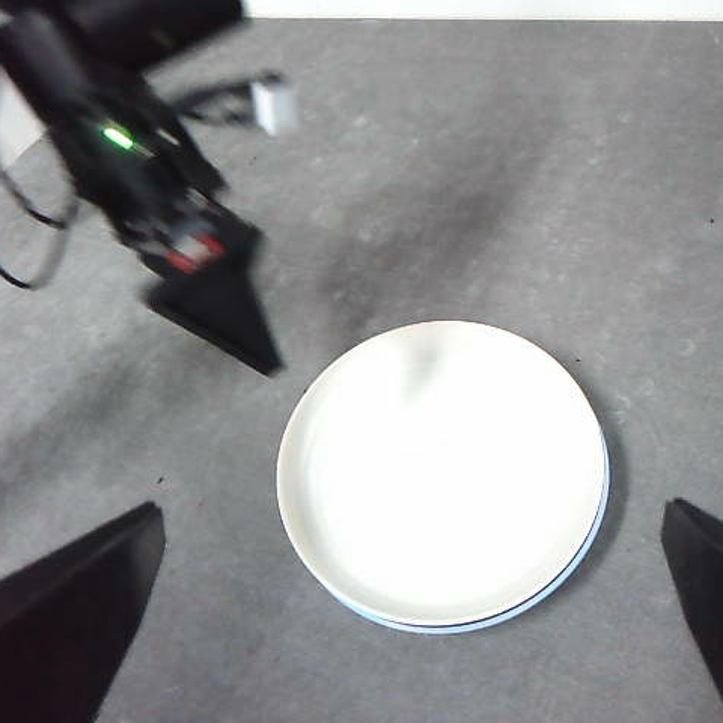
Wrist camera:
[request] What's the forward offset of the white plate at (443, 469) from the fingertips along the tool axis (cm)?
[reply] 28.4 centimeters.
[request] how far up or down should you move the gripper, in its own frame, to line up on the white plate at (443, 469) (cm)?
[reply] 15.6 centimeters down.
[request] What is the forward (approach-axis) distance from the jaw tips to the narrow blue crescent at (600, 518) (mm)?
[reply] 223 millimeters.
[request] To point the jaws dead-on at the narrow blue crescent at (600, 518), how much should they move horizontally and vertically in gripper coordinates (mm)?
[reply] 106 millimeters right; 152 millimeters down.
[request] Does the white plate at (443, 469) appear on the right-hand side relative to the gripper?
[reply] Yes.
